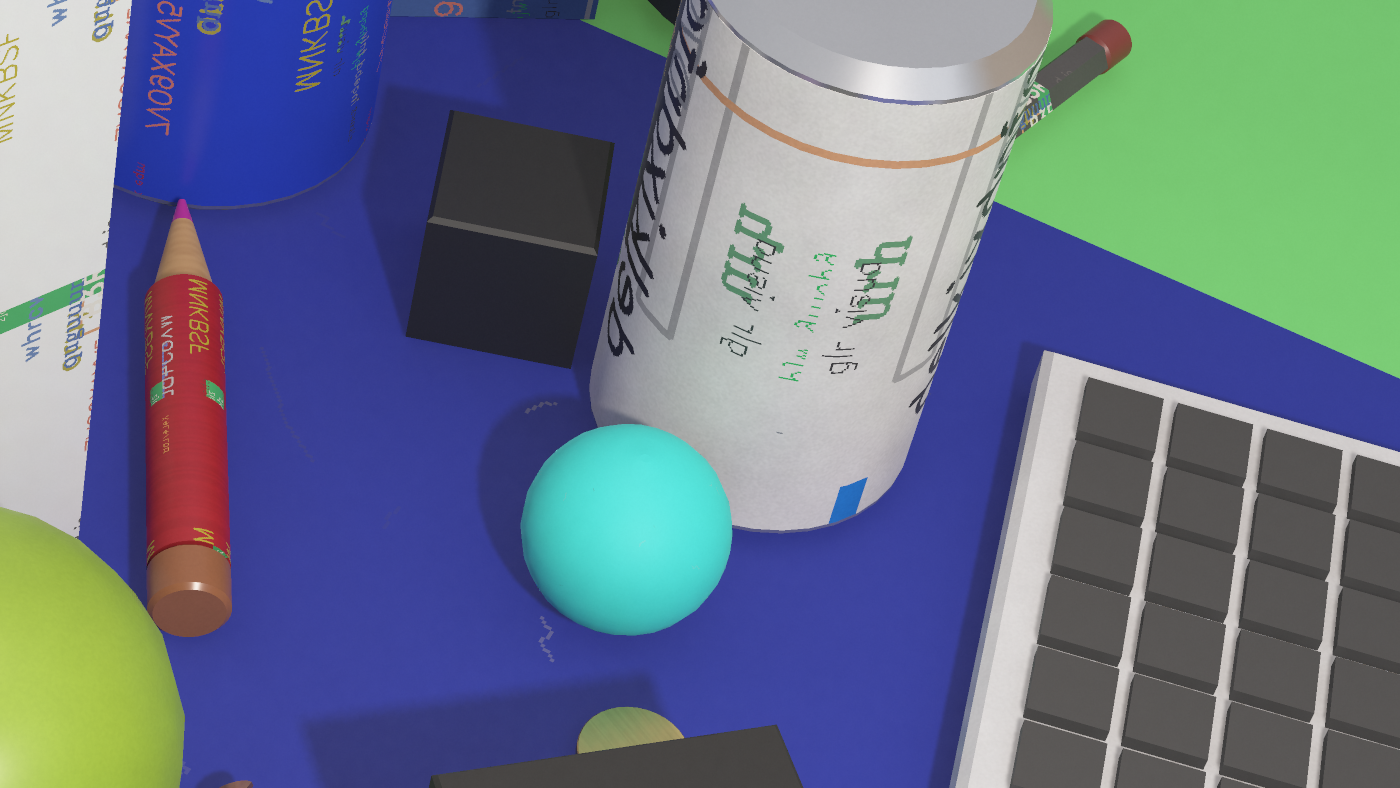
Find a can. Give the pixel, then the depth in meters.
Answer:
[809,236], 0.634 meters

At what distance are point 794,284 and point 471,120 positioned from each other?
10.1 centimetres

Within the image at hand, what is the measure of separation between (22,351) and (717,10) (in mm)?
134

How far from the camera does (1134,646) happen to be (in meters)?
0.675

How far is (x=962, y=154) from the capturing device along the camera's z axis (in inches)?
24.70

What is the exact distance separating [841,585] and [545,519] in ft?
0.233

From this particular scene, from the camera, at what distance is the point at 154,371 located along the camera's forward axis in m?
0.679

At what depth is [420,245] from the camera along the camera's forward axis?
73.5 cm

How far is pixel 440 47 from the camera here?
30.69 inches

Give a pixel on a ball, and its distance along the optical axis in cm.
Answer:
[626,529], 64.3 cm

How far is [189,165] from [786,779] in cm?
20.9

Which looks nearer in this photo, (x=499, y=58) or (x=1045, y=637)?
(x=1045, y=637)

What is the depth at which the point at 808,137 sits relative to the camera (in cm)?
61.9

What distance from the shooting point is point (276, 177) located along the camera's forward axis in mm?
724

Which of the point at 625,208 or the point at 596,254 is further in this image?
the point at 625,208

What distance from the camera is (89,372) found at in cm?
62.0

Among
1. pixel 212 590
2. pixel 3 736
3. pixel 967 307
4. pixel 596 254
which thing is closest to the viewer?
pixel 3 736

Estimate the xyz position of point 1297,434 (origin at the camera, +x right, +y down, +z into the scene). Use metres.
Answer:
(0.123, 0.008, 0.725)

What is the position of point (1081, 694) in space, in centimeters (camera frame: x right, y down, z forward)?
(7.1, 5.6, 66.0)
